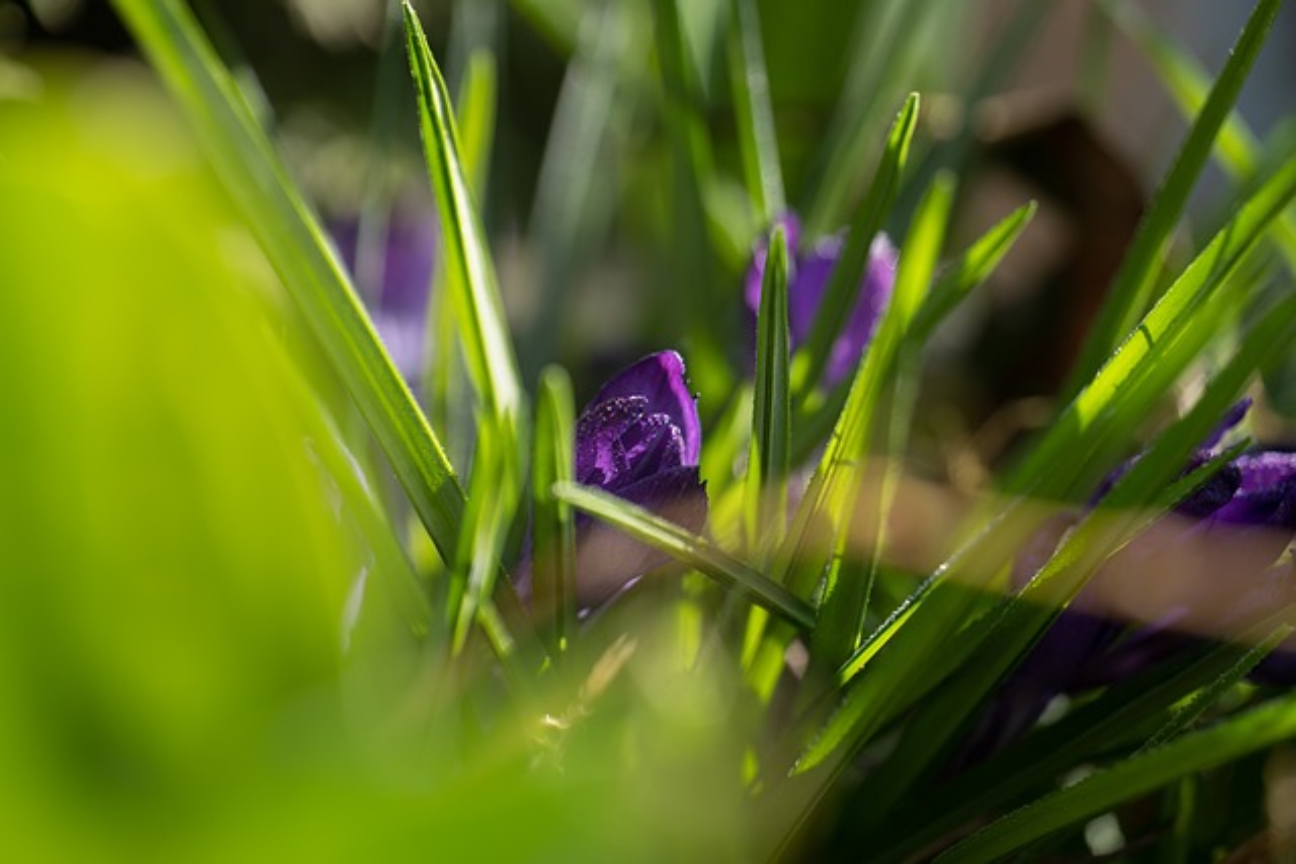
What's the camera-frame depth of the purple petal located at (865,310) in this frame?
I'd say 37.0 centimetres.

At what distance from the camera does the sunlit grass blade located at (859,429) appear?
The sunlit grass blade located at (859,429) sits about 30.7 centimetres away.

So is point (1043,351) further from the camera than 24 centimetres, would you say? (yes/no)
Yes

